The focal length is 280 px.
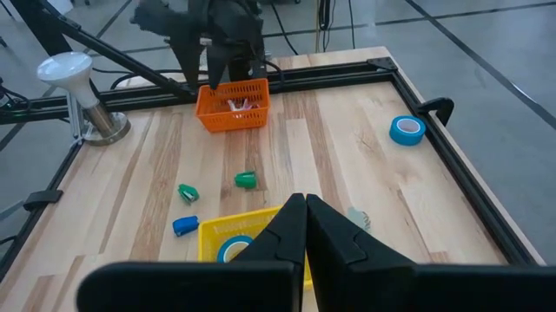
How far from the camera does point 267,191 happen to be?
1.611 feet

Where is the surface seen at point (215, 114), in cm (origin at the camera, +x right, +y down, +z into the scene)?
(-12.5, -8.6, 56.7)

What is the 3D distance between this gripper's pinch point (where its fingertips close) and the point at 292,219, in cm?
2.9

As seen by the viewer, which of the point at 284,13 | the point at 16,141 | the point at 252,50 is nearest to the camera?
the point at 252,50

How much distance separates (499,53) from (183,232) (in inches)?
114.30

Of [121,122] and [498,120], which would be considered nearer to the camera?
[121,122]

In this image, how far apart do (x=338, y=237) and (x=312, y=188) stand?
0.421m

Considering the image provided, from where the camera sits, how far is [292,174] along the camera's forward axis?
0.513 m

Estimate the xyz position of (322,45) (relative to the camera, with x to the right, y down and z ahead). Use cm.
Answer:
(26.7, -67.0, 168.1)

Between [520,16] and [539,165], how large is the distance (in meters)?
2.112

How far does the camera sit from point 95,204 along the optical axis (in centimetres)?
50.2

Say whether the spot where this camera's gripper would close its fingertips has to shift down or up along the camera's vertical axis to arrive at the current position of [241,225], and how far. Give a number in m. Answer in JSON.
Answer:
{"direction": "down", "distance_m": 0.080}

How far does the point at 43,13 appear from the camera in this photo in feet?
1.715

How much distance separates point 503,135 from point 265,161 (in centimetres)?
179.0

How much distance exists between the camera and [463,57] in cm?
232.3

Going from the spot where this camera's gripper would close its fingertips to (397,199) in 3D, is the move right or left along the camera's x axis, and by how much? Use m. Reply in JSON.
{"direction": "right", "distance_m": 0.184}

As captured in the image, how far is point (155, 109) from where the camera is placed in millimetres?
689

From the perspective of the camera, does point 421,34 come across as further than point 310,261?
Yes

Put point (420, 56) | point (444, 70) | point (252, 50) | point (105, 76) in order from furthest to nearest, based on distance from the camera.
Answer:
point (420, 56) → point (444, 70) → point (105, 76) → point (252, 50)

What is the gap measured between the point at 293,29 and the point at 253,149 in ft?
9.029

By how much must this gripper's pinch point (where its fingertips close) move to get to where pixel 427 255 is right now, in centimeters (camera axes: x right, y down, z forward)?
(19.9, 11.9, 28.3)

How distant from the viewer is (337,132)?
0.581 meters

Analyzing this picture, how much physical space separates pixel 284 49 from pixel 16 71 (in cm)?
265.3

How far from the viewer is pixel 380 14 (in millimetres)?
3071

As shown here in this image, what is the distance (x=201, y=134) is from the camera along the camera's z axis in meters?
0.610

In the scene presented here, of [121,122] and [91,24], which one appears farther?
[91,24]

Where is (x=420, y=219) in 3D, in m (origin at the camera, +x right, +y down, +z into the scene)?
(0.218, 0.096, 0.431)
